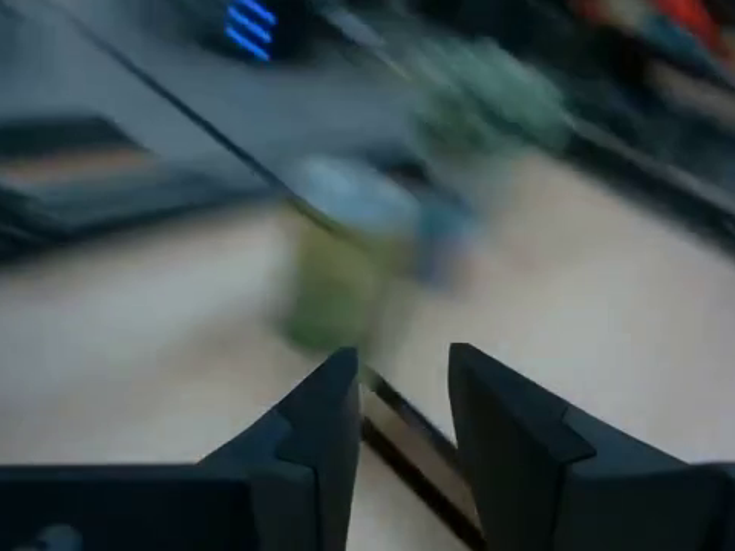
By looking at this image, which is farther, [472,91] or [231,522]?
[472,91]

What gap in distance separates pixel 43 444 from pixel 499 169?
16.36 inches

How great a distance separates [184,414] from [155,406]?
1.6 centimetres

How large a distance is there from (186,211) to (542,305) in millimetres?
302

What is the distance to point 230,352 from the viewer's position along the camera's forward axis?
300 mm

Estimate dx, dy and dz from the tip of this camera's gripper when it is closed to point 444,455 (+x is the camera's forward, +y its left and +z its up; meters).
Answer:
(0.127, -0.029, -0.066)

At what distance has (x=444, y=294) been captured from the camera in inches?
15.92

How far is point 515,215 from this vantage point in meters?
0.556

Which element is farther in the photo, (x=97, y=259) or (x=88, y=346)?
(x=97, y=259)

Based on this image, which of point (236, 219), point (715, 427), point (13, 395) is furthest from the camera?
point (236, 219)

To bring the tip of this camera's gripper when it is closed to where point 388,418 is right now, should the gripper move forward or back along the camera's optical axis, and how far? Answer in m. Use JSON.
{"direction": "forward", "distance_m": 0.153}

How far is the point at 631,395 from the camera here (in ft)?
1.103

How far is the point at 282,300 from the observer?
0.319 meters

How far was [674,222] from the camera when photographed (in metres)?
0.667

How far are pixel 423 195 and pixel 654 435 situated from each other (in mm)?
304

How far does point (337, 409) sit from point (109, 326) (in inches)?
10.50

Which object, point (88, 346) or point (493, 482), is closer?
point (493, 482)

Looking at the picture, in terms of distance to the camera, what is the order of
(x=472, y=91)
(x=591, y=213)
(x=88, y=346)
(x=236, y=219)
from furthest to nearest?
(x=591, y=213) → (x=472, y=91) → (x=236, y=219) → (x=88, y=346)

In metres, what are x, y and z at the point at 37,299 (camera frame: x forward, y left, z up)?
(0.294, 0.200, -0.014)

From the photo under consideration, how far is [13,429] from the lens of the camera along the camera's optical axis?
0.229 metres

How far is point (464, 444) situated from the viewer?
0.093 meters

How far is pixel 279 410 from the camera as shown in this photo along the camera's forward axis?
72 mm

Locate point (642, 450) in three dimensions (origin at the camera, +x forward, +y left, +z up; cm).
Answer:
(6.1, -3.4, -2.2)

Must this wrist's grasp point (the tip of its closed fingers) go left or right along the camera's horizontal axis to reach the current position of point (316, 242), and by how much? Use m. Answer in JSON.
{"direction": "left", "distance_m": 0.037}

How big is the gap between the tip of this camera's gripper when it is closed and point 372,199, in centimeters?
19.7

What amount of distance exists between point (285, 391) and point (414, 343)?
0.101 metres

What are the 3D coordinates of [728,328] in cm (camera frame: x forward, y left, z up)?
(43.6, -31.5, -4.6)
